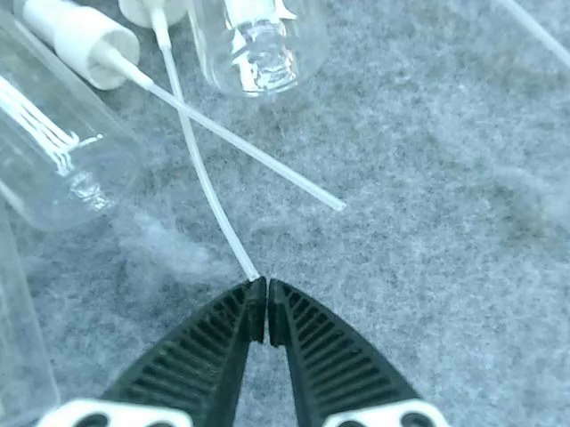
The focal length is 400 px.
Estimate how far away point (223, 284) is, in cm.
14.0
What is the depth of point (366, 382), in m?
0.086
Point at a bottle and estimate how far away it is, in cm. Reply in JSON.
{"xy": [258, 46], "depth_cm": 14.9}
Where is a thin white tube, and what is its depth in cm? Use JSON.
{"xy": [230, 235], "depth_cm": 14.2}
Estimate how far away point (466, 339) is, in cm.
13.6
